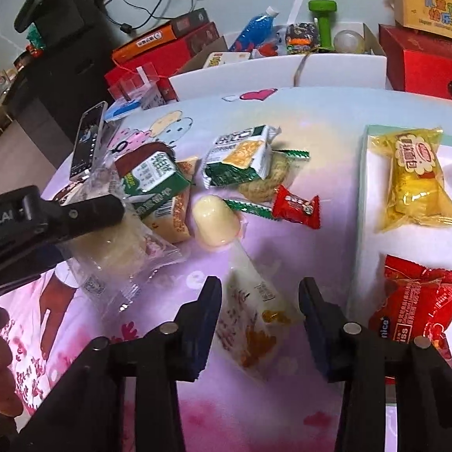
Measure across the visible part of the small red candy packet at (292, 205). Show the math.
Real span ≈ 3.7 cm
Opposite edges: (274, 200), (319, 213)
Span in the image = sqrt((319 - 274)^2 + (213 - 200)^2) = 47 px
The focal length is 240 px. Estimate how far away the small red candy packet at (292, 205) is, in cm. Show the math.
Distance = focal length * real span / span in the image = 240 * 3.7 / 47 = 18.9 cm
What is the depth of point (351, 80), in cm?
32.2
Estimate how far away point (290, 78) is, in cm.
35.0
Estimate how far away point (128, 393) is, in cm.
13.9
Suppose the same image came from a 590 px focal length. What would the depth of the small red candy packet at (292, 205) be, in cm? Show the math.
Distance = focal length * real span / span in the image = 590 * 3.7 / 47 = 46.4 cm
